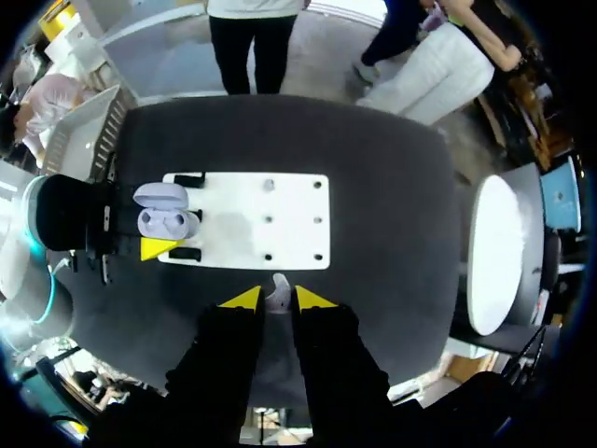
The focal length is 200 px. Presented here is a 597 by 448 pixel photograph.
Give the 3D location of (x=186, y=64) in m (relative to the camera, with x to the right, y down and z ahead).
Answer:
(-0.827, -1.253, 1.084)

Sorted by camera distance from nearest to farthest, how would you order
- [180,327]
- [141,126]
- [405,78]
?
[180,327] < [141,126] < [405,78]

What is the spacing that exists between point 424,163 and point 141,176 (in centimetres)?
60.6

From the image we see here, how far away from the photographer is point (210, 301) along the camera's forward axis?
29.7 cm

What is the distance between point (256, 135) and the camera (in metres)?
0.338

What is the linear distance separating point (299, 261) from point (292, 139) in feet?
0.710

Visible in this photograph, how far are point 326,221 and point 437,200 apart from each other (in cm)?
27.7

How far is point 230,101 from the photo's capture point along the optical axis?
0.345 meters

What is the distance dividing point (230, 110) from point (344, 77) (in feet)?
4.387

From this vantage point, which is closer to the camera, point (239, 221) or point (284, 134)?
point (239, 221)

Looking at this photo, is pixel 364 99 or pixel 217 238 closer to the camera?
pixel 217 238

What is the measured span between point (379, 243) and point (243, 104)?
376 millimetres

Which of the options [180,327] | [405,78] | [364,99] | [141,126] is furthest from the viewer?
[364,99]

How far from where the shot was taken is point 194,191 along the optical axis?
311 millimetres

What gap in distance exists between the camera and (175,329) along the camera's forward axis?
0.283m

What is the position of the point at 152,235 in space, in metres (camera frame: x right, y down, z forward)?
(-0.109, 0.014, 0.133)

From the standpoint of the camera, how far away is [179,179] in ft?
0.945

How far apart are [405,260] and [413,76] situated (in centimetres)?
85.7

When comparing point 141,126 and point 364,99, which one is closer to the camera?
point 141,126

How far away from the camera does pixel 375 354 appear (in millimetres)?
303

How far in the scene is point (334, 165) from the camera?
0.342 meters

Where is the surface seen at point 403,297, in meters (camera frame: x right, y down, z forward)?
(0.229, 0.156, 0.320)

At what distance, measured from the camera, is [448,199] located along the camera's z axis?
351 mm
